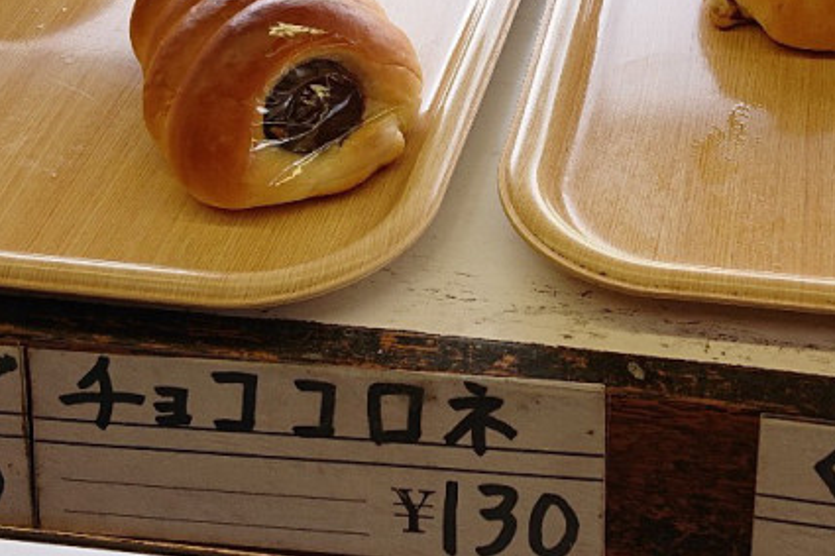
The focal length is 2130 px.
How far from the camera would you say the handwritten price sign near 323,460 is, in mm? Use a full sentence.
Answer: The distance between the lens and the handwritten price sign near 323,460 is 504 mm.
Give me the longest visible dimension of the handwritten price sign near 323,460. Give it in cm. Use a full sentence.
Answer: The physical length of the handwritten price sign near 323,460 comes to roughly 13.5 cm.
